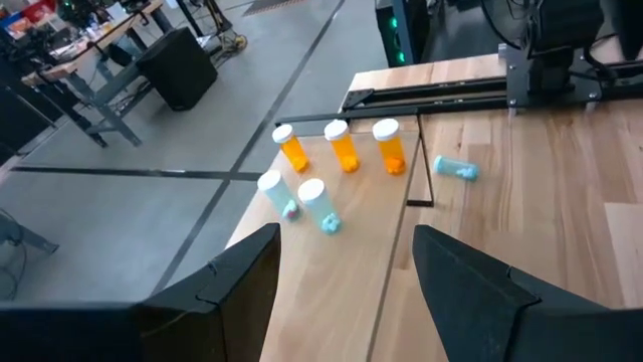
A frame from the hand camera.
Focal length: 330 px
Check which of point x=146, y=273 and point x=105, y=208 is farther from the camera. point x=105, y=208
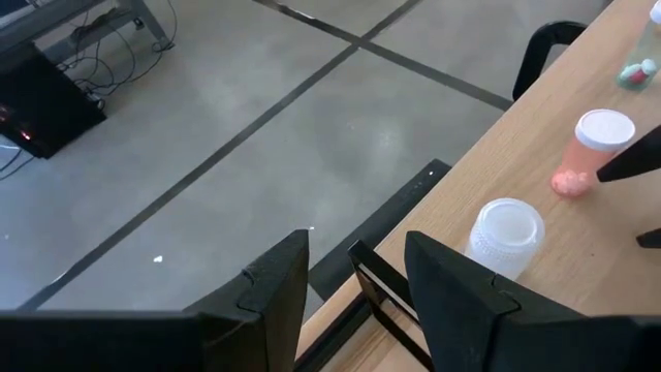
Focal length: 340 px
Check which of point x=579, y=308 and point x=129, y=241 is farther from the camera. point x=129, y=241
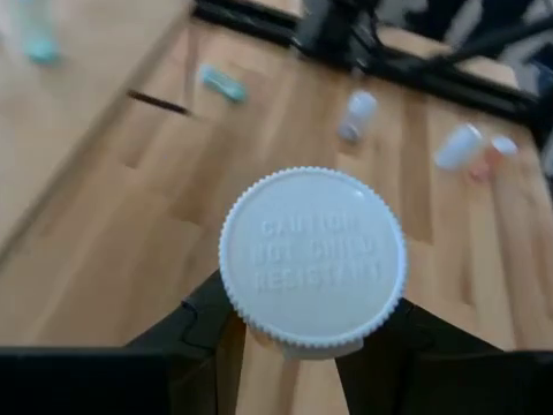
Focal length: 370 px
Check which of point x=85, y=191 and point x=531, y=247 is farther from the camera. point x=531, y=247
